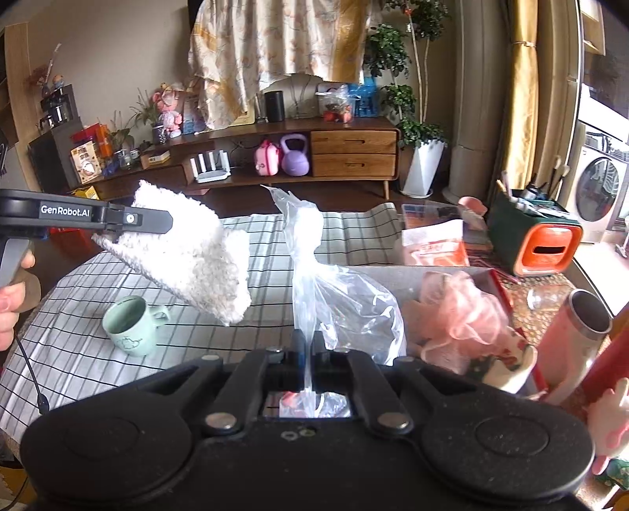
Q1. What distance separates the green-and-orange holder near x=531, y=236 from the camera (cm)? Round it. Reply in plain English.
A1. From the viewpoint of this photo, the green-and-orange holder near x=531, y=236 is 42 centimeters away.

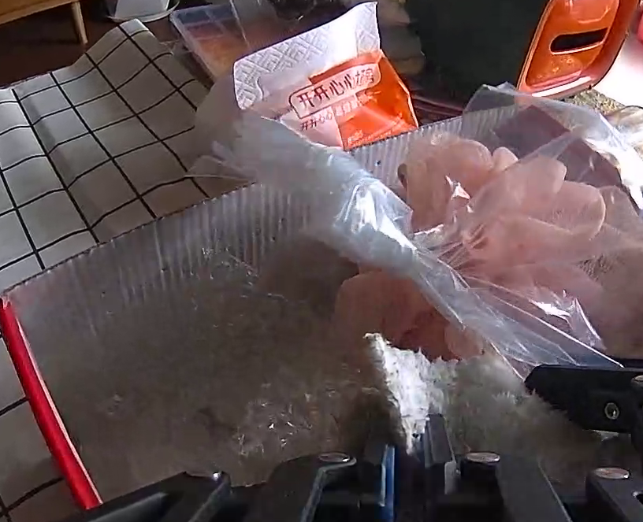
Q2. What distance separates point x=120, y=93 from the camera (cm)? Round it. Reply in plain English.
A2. From the viewpoint of this photo, point x=120, y=93 is 45 centimeters away.

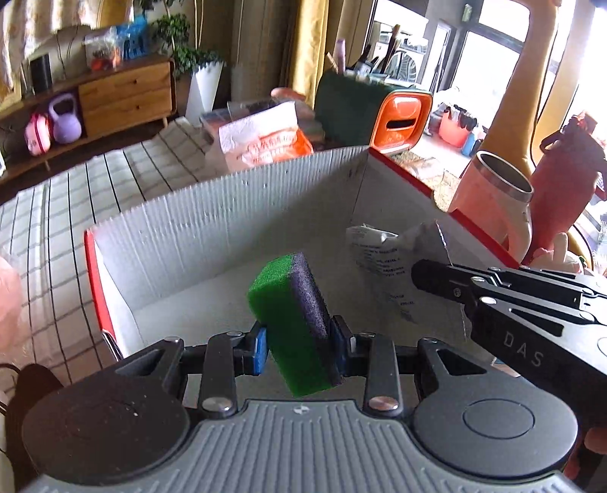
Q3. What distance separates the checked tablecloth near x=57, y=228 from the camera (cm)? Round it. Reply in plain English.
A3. From the viewpoint of this photo, the checked tablecloth near x=57, y=228 is 28 centimeters away.

